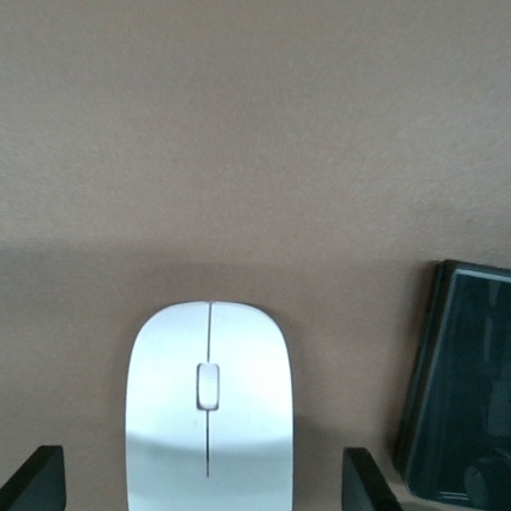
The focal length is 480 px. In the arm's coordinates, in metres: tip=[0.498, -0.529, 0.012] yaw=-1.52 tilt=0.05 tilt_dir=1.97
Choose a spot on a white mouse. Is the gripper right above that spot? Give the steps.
White mouse: pixel (209, 440)
Spot straight below the gripper: (203, 477)
Gap right in the image ≈ 0.003 m
Gap up in the image ≈ 0.015 m
Image right, in the arm's axes = (cos(yaw), sin(yaw)) = (cos(-1.52), sin(-1.52)) = (0.051, -0.999)
Image up, in the arm's axes = (-sin(yaw), cos(yaw)) = (0.999, 0.051)
Move = gap right · image right + gap up · image up = 0.003 · (0.051, -0.999) + 0.015 · (0.999, 0.051) = (0.015, -0.002) m
New position = tip + move = (0.498, -0.529) + (0.015, -0.002) = (0.513, -0.531) m
Distance to move = √(0.015² + (-0.002)²) = 0.015 m
Lined up (within 0.02 m)? 0.015 < 0.02, so yes
